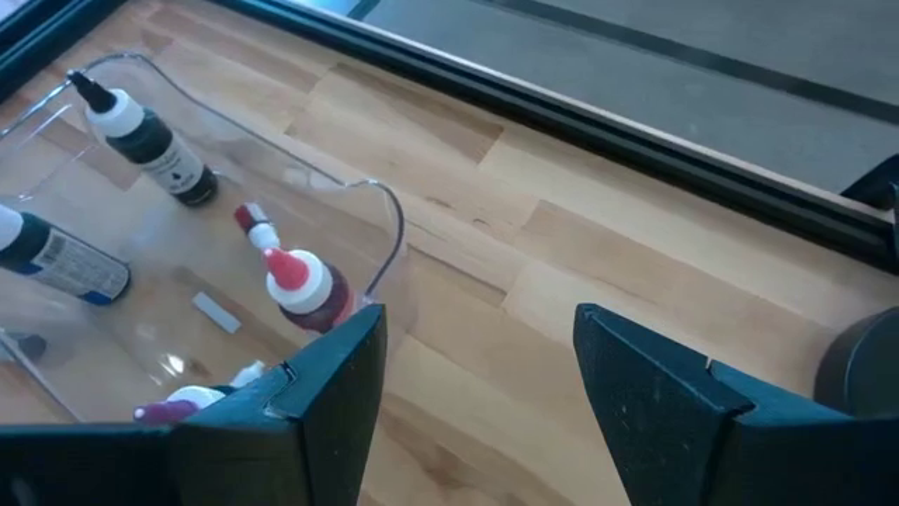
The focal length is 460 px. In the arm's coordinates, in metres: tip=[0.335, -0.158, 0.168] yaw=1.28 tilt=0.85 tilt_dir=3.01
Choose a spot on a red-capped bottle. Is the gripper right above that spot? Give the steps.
Red-capped bottle: at (306, 286)
Where the gripper would land: (519, 423)
Gap right in the image ≈ -0.081 m
Gap up in the image ≈ 0.041 m
Image right, in the arm's axes = (cos(yaw), sin(yaw)) = (cos(1.28), sin(1.28)) = (0.287, 0.958)
Image up, in the arm's axes = (-sin(yaw), cos(yaw)) = (-0.958, 0.287)
Move = gap right * image right + gap up * image up = -0.081 * (0.287, 0.958) + 0.041 * (-0.958, 0.287) = (-0.063, -0.066) m
Goal = tip + move = (0.335, -0.158) + (-0.063, -0.066) = (0.272, -0.224) m
Distance to move = sqrt((-0.063)^2 + (-0.066)^2) = 0.091 m
Lined up (within 0.02 m)? 0.091 >= 0.02, so no
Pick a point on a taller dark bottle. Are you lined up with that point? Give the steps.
Taller dark bottle: at (135, 131)
Where the gripper would land: (519, 423)
Gap right in the image ≈ -0.226 m
Gap up in the image ≈ 0.165 m
Image right, in the arm's axes = (cos(yaw), sin(yaw)) = (cos(1.28), sin(1.28)) = (0.287, 0.958)
Image up, in the arm's axes = (-sin(yaw), cos(yaw)) = (-0.958, 0.287)
Move = gap right * image right + gap up * image up = -0.226 * (0.287, 0.958) + 0.165 * (-0.958, 0.287) = (-0.223, -0.169) m
Goal = tip + move = (0.335, -0.158) + (-0.223, -0.169) = (0.112, -0.327) m
Distance to move = sqrt((-0.223)^2 + (-0.169)^2) = 0.280 m
Lined up (within 0.02 m)? 0.280 >= 0.02, so no
